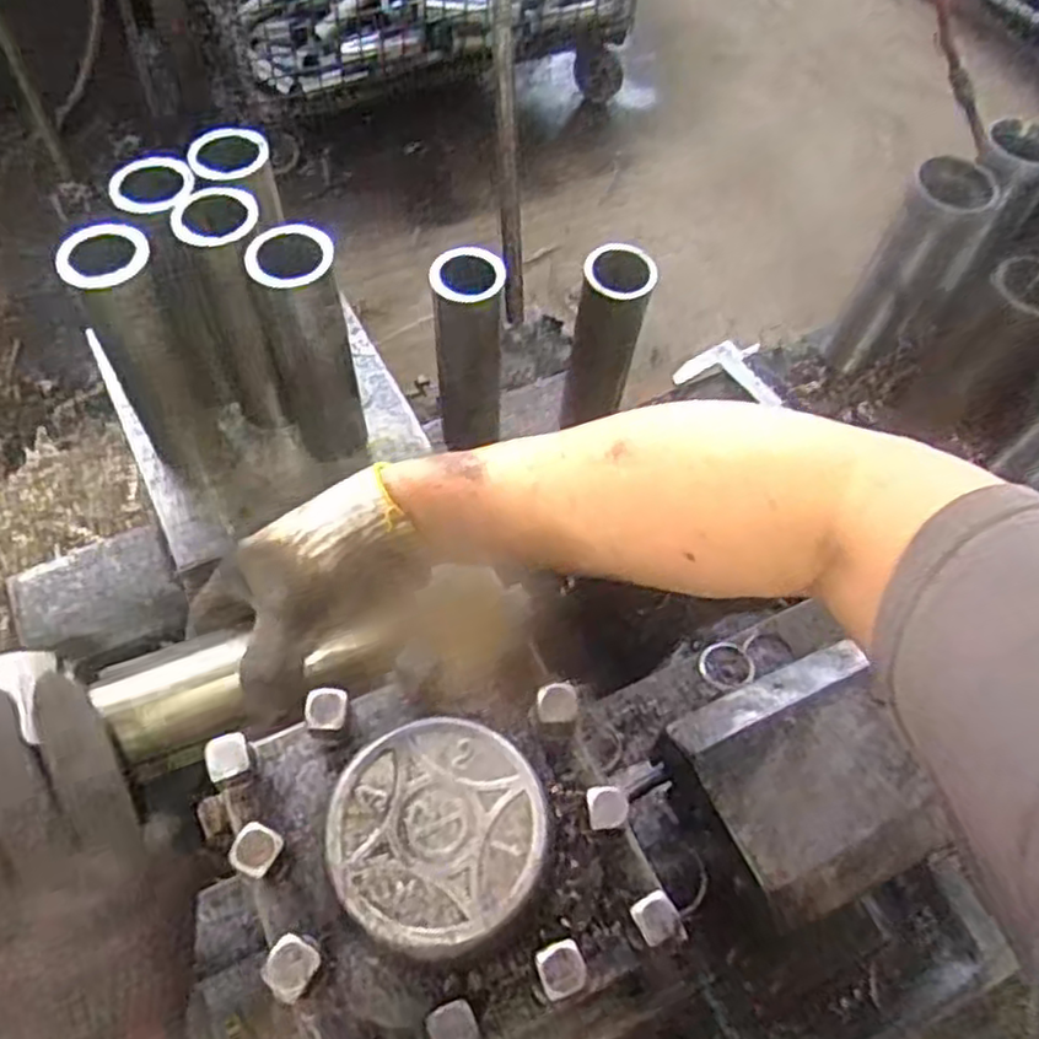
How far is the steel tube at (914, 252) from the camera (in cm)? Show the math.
Edge pixels: (966, 158), (850, 376)
Real size ≈ 19.6 cm
Size in the image = sqrt((966 - 850)^2 + (376 - 158)^2) = 247 px
Focal length ≈ 880 px
Distance from the camera = focal length * real size / size in the image = 880 * 19.6 / 247 = 69.8 cm
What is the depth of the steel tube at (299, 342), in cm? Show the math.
Edge pixels: (284, 224), (326, 461)
Real size ≈ 14.8 cm
Size in the image = sqrt((326 - 284)^2 + (461 - 224)^2) = 241 px
Distance from the camera = focal length * real size / size in the image = 880 * 14.8 / 241 = 54.0 cm
